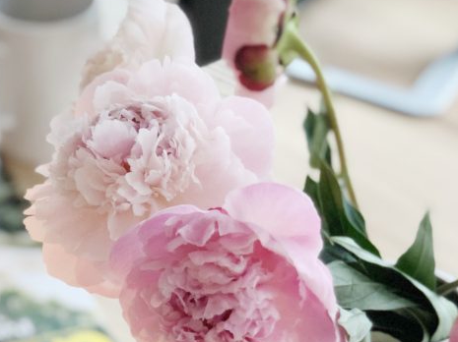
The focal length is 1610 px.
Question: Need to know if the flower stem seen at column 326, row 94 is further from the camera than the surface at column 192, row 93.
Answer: yep

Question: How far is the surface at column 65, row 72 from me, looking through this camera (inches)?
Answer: 42.4 inches or so.

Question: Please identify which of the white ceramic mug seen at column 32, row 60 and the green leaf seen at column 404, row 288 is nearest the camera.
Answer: The green leaf is the nearer one.

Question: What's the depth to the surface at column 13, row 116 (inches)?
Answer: 43.4 inches from the camera.

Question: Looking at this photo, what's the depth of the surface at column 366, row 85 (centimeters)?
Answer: I'd estimate 117.5 centimeters.

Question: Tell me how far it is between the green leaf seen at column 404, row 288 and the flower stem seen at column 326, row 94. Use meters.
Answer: I get 0.091 meters.

